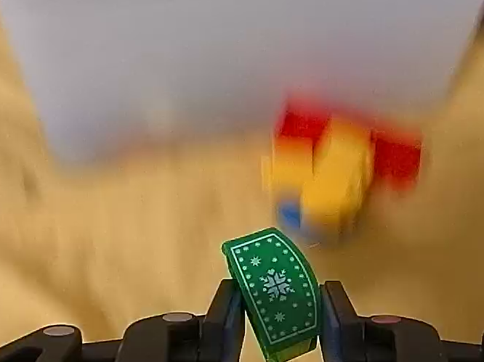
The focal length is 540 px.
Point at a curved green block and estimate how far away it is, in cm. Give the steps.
Position in the image: (277, 303)
Edge pixels: (255, 232), (305, 353)
Size in the image = sqrt((305 - 255)**2 + (353 - 232)**2) = 131 px
True size ~ 3.3 cm
Distance = focal length * true size / size in the image = 540 * 3.3 / 131 = 13.6 cm
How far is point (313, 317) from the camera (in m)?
0.128
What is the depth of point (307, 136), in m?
0.255
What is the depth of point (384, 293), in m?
0.223
